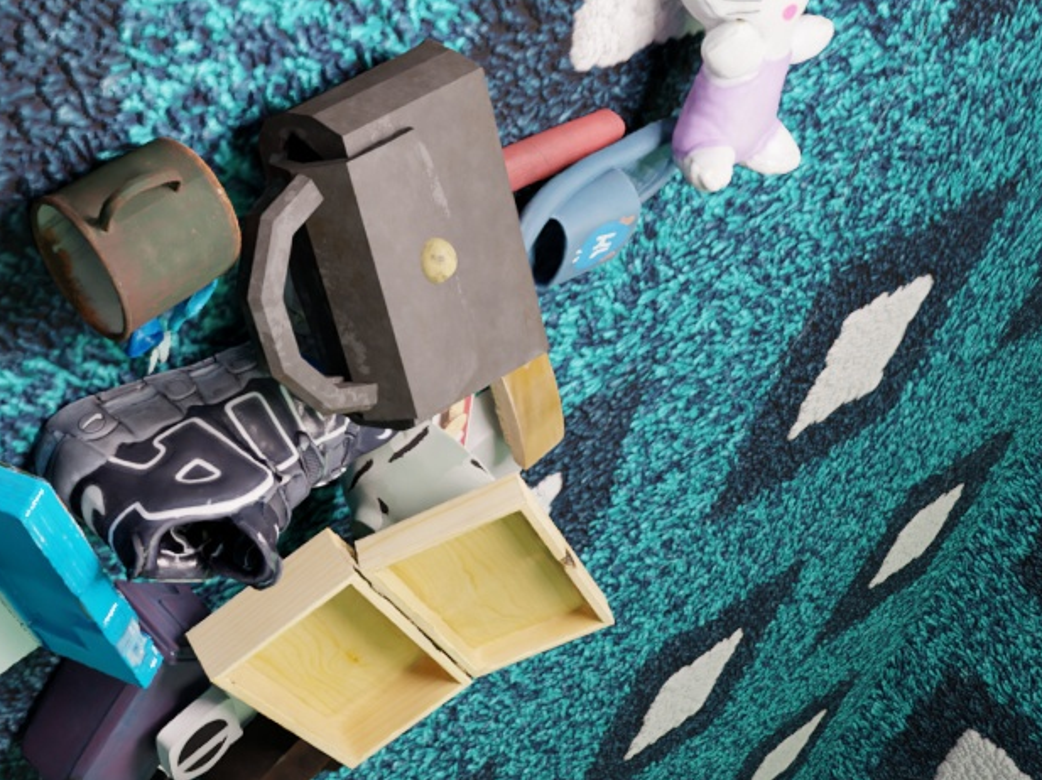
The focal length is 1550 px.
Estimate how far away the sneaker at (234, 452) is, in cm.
96.6
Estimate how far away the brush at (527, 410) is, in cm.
128.6
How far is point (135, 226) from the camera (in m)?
0.773
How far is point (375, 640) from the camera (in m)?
1.092
